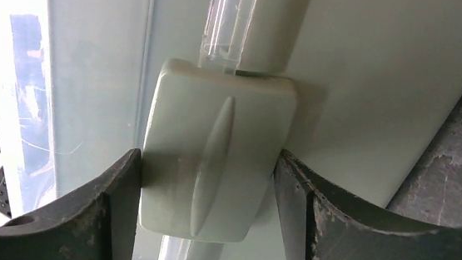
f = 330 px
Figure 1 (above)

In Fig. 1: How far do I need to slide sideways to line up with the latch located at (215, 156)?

Right by 0.1 inches

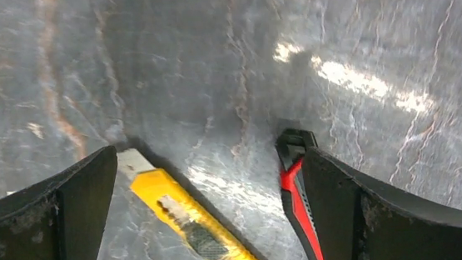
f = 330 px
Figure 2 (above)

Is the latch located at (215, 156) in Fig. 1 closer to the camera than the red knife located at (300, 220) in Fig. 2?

Yes

